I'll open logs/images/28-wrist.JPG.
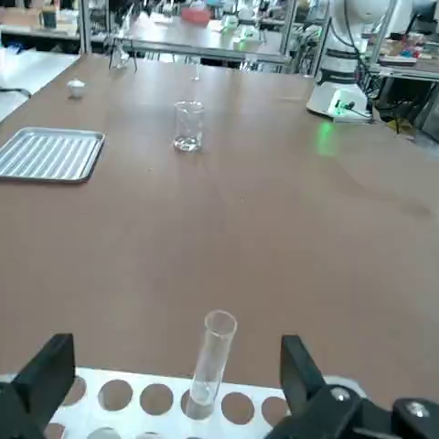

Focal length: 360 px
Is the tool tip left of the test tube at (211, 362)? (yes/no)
Yes
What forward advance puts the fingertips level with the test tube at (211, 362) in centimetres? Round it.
Measured along the approach axis, the fingertips are short of the test tube at (211, 362) by 5 cm.
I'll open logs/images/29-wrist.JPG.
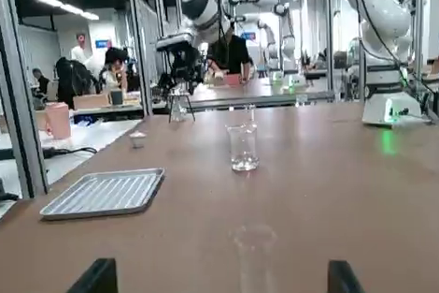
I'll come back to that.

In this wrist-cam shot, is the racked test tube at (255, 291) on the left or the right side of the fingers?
To reach the racked test tube at (255, 291), the hand has to go right.
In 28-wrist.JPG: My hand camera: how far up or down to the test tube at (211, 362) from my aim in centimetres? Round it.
In the wrist camera image, the vertical offset of the test tube at (211, 362) from the gripper's pointing line is 4 cm down.
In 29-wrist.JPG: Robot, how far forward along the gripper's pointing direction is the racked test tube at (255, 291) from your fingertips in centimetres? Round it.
The axial distance from the jaws to the racked test tube at (255, 291) is 24 cm.
